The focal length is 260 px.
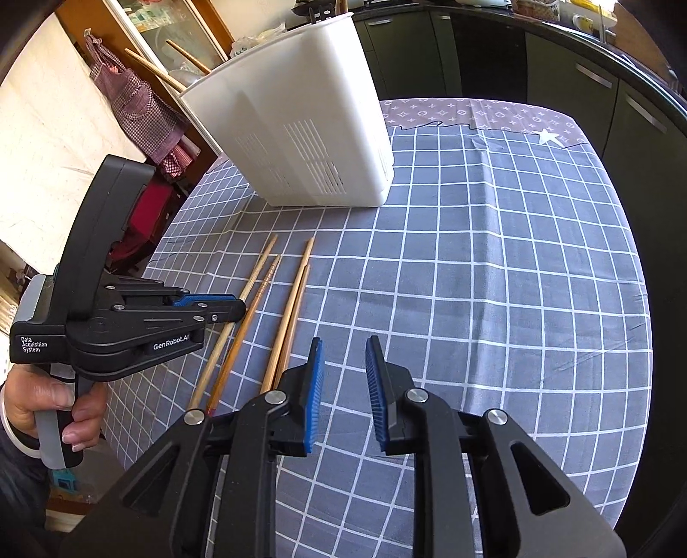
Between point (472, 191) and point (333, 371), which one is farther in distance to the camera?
point (472, 191)

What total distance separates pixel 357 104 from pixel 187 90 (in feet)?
0.435

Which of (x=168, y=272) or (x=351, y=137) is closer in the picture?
(x=351, y=137)

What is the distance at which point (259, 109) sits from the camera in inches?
5.90

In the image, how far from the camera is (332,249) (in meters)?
0.218

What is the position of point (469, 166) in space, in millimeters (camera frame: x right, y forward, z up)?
(121, 212, 111)

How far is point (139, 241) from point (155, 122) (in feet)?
1.969

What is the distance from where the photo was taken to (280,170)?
0.689ft

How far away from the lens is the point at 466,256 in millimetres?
174

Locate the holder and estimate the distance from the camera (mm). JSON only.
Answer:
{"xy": [301, 129], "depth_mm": 161}

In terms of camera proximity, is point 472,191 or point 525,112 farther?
point 525,112

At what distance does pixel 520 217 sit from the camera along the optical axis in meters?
0.172

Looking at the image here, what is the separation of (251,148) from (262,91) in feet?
0.207

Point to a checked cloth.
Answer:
[129,107]

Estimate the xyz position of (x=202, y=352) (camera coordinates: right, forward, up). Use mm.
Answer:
(-127, 214, -64)

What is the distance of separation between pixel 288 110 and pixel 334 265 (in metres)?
0.123

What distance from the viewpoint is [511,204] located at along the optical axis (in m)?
0.180

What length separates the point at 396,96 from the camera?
140.8 cm

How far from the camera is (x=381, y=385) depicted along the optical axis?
0.276 ft
